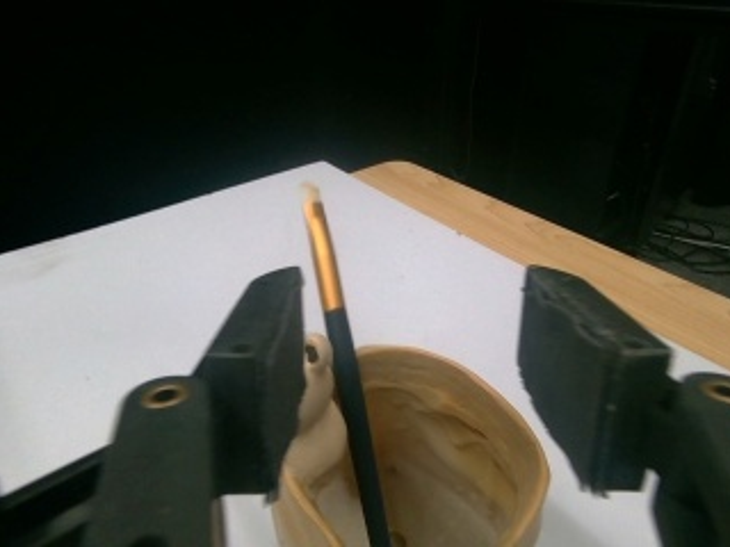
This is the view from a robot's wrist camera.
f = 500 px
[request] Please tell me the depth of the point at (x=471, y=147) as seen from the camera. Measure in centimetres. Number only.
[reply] 146.6
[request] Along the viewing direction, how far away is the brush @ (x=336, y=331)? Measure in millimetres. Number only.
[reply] 109
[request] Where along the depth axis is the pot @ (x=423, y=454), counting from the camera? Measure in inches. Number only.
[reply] 7.2
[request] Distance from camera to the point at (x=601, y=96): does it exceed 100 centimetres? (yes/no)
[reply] yes
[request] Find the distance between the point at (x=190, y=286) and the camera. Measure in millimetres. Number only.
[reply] 342
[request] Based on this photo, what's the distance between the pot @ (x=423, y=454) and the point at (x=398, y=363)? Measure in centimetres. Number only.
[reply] 4.2
